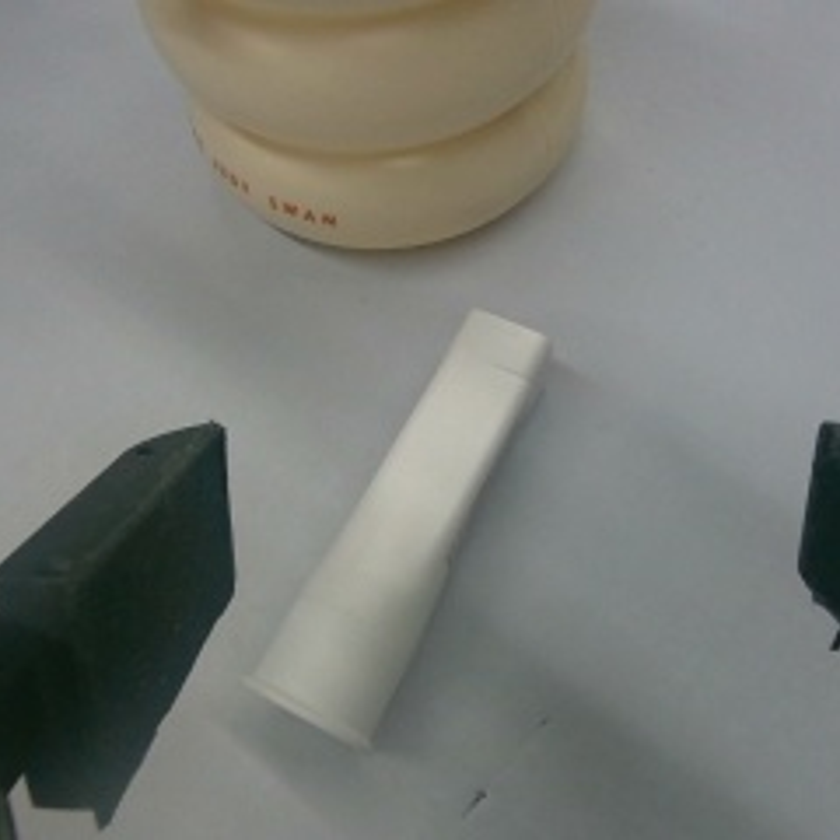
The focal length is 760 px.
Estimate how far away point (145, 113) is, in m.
0.224
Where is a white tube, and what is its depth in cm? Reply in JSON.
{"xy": [337, 659], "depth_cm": 12.9}
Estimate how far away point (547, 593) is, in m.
0.154
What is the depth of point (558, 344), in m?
0.180
